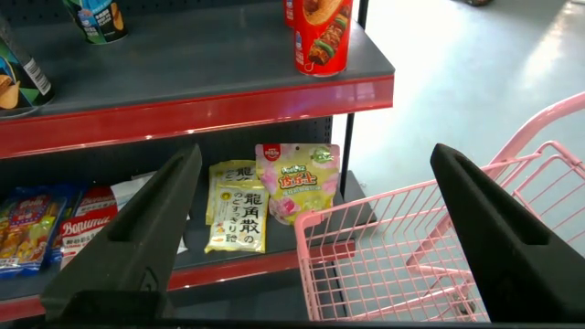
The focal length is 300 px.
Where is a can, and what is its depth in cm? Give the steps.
Location: (322, 15)
Endpoints: (294, 38), (348, 38)
Span in the image = 348 - 294 = 54 px
Real span ≈ 6.0 cm
Distance from the camera = focal length * real span / span in the image = 300 * 6.0 / 54 = 33.3 cm
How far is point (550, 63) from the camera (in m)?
2.173
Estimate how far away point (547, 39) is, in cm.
244.1
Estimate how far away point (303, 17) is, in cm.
31.6
